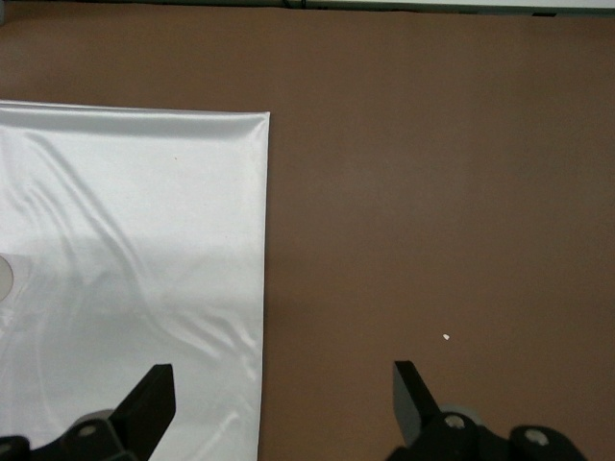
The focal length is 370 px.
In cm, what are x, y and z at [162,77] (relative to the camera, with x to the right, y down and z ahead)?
(-23.5, -24.8, 59.0)

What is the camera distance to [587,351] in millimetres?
611

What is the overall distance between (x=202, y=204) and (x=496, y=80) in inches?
20.22

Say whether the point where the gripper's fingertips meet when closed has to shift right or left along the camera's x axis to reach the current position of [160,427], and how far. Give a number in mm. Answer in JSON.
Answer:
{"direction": "left", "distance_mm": 44}

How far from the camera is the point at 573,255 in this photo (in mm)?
605

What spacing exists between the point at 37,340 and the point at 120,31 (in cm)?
51.9

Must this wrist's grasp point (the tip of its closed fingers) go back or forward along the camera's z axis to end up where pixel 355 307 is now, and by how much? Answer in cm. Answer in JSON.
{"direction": "forward", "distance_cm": 44.2}

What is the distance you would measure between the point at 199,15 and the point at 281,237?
14.85 inches

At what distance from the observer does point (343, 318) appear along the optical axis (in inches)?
23.88

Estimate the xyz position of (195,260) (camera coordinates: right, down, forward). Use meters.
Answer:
(-0.184, 0.046, 0.601)

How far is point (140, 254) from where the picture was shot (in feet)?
1.966

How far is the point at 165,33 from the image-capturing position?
1.929 ft

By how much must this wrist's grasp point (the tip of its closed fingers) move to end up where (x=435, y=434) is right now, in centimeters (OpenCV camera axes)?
(4.5, -0.5, -6.5)

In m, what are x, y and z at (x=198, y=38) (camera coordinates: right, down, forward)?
(-0.177, -0.308, 0.589)

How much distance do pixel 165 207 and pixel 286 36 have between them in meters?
0.335

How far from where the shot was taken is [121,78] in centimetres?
59.0

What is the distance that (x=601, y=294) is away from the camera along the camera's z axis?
1.992 feet

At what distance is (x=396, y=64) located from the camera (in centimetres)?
59.2

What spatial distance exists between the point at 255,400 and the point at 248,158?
39.6 cm

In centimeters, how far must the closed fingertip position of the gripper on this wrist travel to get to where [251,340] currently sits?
46.4

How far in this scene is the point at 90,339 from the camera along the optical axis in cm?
60.4

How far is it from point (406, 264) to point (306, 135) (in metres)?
0.264
